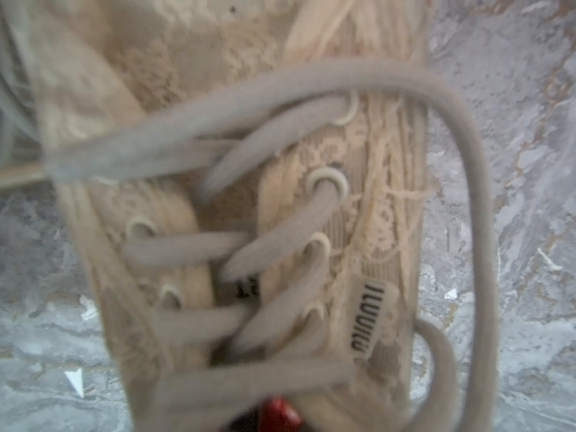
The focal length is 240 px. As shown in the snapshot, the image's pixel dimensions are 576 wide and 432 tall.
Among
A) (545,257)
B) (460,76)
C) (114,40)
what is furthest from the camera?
(545,257)

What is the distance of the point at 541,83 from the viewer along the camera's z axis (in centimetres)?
8.7

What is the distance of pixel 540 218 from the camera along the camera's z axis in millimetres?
102

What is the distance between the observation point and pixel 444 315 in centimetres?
11.8

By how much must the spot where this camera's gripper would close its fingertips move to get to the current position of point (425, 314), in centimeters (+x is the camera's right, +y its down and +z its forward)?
(6.5, -0.4, 2.2)

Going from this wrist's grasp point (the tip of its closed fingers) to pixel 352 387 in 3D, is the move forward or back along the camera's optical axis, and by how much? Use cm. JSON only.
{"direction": "back", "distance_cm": 3.6}

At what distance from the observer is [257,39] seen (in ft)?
0.197

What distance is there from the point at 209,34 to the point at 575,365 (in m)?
0.219

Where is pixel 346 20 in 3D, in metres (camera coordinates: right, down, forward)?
(0.013, -0.042, 0.055)

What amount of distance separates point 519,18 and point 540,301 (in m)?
0.116

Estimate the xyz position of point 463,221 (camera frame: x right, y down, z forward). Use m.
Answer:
(0.077, 0.002, 0.104)

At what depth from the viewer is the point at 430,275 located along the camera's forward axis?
0.367 feet

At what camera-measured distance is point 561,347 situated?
0.401 ft

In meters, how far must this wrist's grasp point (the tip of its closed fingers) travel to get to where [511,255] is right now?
0.105

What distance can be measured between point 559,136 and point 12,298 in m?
0.251

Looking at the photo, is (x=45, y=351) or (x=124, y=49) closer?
(x=124, y=49)

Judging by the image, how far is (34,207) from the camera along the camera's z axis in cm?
10.6

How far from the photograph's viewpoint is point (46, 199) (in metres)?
0.105

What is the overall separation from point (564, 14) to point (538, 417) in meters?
0.189

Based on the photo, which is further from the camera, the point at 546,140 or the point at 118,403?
the point at 118,403

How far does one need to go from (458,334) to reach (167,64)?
0.162 metres

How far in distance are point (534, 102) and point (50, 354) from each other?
0.809 feet

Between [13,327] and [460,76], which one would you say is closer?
[460,76]

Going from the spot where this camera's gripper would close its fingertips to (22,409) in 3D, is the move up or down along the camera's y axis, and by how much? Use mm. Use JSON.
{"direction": "down", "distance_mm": 53}

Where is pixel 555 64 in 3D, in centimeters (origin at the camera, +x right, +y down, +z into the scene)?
(9.8, -5.2, 8.5)

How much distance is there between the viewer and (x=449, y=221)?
10.4 centimetres

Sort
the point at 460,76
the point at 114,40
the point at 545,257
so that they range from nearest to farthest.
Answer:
the point at 114,40 < the point at 460,76 < the point at 545,257
